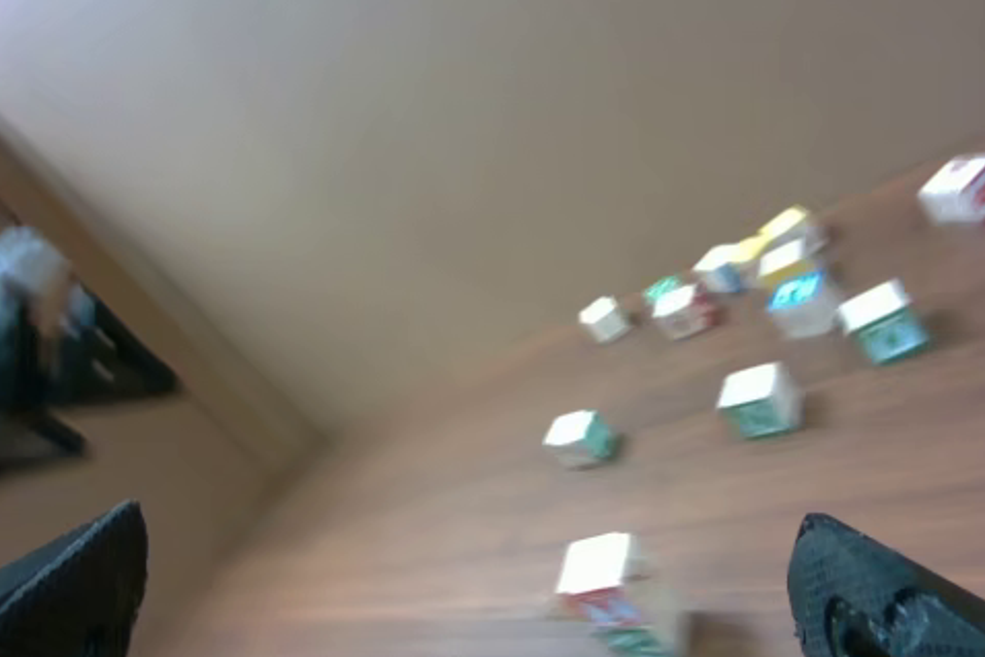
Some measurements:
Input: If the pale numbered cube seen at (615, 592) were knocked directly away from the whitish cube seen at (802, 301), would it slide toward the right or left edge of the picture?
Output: Left
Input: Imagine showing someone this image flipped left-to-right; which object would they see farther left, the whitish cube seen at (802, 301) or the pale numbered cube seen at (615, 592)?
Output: The whitish cube
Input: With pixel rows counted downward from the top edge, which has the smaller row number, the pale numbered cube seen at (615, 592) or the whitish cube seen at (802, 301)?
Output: The whitish cube
